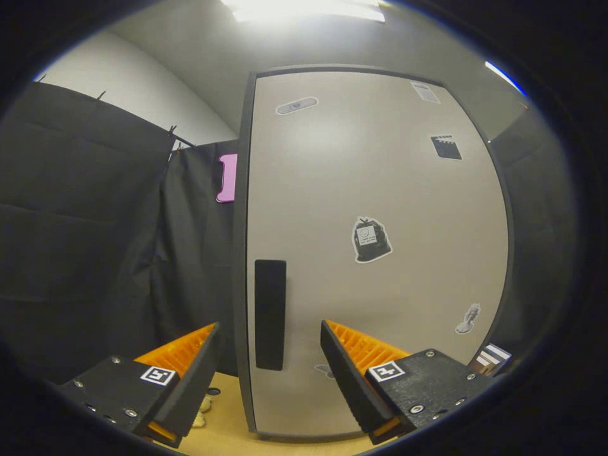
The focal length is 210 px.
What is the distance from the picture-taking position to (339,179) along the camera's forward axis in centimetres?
20.7

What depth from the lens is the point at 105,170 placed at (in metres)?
0.62

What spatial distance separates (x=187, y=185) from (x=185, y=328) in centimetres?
96.2

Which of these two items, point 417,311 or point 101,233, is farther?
point 101,233

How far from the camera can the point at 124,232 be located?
747 mm

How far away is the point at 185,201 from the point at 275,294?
1.12m

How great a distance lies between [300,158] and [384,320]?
0.21 m

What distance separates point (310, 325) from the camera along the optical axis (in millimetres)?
186

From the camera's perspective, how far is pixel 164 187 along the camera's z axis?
3.422 feet

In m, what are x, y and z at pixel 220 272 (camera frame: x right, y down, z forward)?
(-0.414, 0.252, 0.951)

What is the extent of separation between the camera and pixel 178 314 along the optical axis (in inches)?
33.35

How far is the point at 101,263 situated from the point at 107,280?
0.10m

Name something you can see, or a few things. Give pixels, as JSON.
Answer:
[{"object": "black vertical handle", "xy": [270, 313]}, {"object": "tan tabletop", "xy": [230, 430]}]

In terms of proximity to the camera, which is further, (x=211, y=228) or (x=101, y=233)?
(x=211, y=228)

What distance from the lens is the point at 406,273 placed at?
184mm

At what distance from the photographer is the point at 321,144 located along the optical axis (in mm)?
216

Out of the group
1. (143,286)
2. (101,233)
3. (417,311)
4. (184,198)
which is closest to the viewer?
(417,311)

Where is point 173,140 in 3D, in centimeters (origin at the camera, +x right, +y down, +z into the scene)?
(-90.3, -74.9, 115.2)
